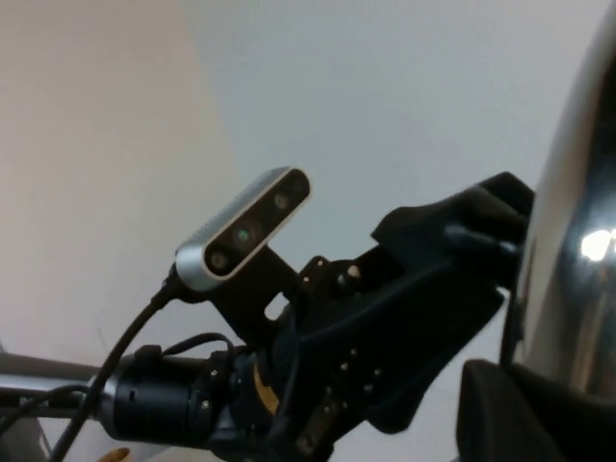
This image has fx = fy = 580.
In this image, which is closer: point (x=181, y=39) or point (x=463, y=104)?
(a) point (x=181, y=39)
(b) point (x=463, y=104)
b
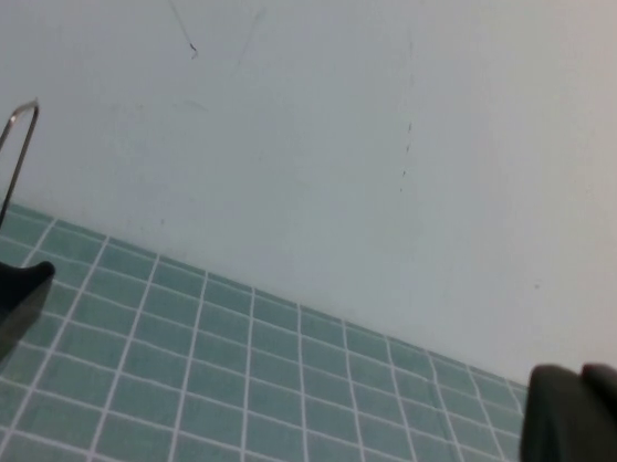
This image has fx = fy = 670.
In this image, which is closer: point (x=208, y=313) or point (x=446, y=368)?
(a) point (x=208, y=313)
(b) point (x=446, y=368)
a
